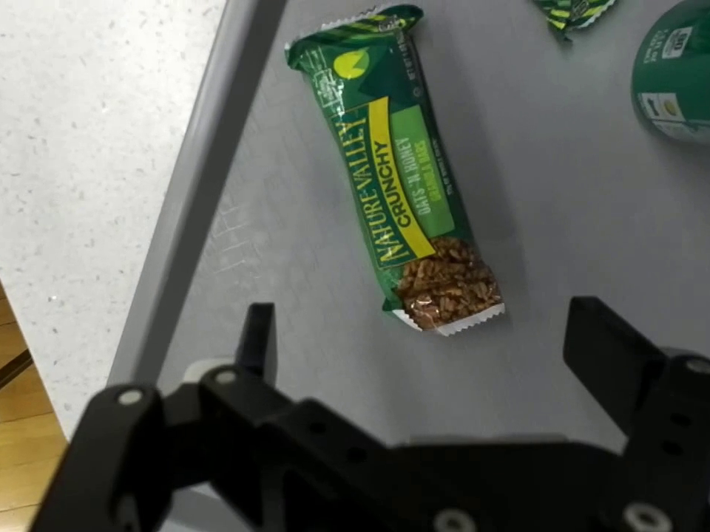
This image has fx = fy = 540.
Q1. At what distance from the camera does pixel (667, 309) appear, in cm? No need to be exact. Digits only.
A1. 26

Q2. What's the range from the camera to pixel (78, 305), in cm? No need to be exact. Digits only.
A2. 26

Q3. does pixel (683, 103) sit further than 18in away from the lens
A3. No.

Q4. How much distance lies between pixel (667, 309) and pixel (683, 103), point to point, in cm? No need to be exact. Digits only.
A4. 11

